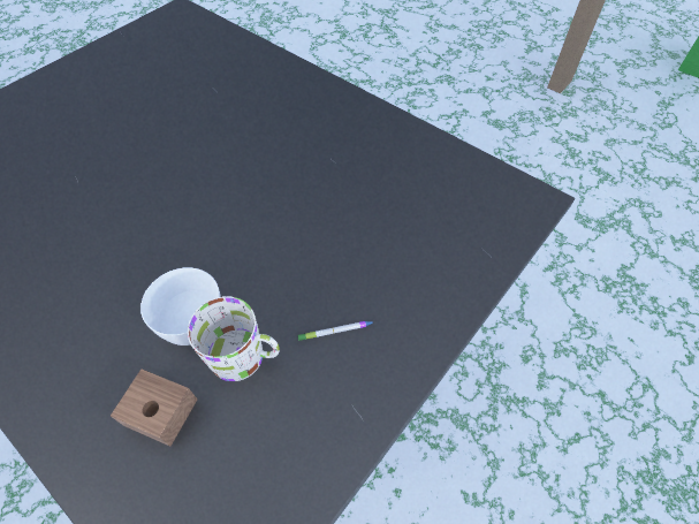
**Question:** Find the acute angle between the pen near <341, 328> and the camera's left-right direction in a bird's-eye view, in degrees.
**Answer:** 12

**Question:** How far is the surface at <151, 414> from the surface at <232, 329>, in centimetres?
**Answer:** 17.0

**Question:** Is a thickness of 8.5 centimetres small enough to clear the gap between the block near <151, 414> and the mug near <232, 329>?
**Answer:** nope

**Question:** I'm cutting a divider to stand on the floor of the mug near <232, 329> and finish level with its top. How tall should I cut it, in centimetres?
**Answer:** 9.9

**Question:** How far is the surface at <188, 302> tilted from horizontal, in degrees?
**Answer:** 0

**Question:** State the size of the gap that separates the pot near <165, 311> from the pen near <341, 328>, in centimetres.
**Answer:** 13.3

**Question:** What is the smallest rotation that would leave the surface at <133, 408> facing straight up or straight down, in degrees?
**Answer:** 0

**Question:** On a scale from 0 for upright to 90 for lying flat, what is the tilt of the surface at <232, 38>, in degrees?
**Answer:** 90

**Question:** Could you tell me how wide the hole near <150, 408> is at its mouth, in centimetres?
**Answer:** 2.3

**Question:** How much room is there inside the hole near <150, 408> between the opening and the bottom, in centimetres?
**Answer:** 3.9

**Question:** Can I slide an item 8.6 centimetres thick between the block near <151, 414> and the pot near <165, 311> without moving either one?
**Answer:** nope

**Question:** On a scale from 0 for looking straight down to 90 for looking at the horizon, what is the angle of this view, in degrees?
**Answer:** 34

